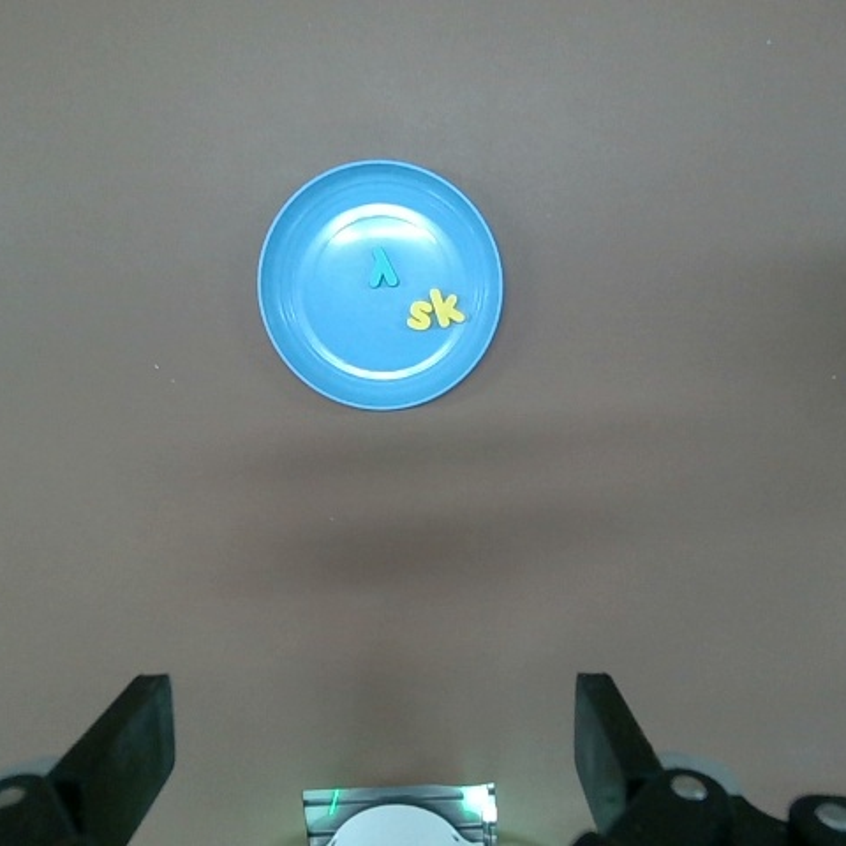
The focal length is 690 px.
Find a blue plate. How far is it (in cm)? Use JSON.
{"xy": [381, 277], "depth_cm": 56.2}
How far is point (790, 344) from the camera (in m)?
0.579
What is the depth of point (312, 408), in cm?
59.1
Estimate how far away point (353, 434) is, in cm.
59.6
